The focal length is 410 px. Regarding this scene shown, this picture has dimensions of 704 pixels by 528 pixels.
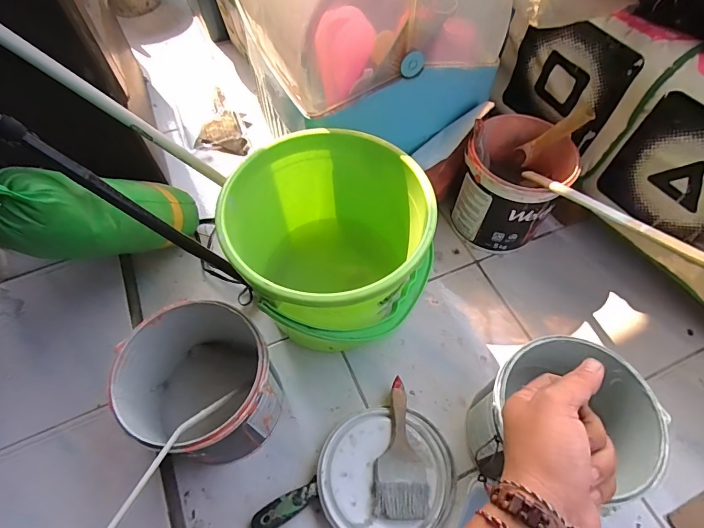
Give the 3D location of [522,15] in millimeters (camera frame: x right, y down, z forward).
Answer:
(302, -439, 721)

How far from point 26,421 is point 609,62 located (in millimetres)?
1207

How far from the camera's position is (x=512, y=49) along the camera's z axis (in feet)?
2.493

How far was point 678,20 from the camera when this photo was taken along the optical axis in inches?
26.28

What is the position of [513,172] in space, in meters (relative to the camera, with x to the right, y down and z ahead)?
(0.316, -0.179, 0.799)

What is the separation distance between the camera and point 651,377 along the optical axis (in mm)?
661

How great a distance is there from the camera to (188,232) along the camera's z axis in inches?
29.97

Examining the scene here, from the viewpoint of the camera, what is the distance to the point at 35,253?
0.536m

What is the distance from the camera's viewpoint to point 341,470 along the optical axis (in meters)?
0.561

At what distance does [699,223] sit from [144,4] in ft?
5.363

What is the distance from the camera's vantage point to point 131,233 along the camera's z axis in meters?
0.631

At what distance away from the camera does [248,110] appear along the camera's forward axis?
102.6cm

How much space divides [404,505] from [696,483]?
0.424 metres

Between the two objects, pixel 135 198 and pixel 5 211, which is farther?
pixel 135 198

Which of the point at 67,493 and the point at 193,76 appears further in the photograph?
the point at 193,76

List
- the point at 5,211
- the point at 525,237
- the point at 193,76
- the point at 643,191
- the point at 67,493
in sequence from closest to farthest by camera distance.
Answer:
the point at 5,211, the point at 67,493, the point at 643,191, the point at 525,237, the point at 193,76

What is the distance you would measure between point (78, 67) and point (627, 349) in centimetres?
101.6

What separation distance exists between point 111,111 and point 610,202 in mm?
859

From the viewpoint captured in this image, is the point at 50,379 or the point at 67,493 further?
the point at 50,379

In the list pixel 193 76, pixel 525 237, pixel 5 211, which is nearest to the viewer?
pixel 5 211

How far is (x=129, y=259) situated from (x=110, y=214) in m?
0.221

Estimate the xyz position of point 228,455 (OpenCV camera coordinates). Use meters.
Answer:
(-0.170, 0.263, 0.561)

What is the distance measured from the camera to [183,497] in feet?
1.885
